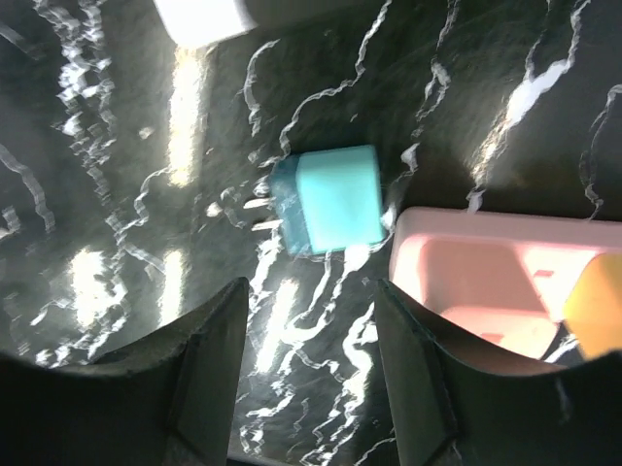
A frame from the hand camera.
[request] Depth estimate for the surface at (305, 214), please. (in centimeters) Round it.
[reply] 16 centimeters
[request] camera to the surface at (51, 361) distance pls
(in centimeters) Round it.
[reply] 29 centimeters
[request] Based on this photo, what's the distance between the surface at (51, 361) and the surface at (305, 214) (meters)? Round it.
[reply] 0.26 meters
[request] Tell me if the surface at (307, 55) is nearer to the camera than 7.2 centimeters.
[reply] no
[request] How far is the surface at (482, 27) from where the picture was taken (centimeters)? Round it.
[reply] 14 centimeters
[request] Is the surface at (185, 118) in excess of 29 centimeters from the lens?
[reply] no
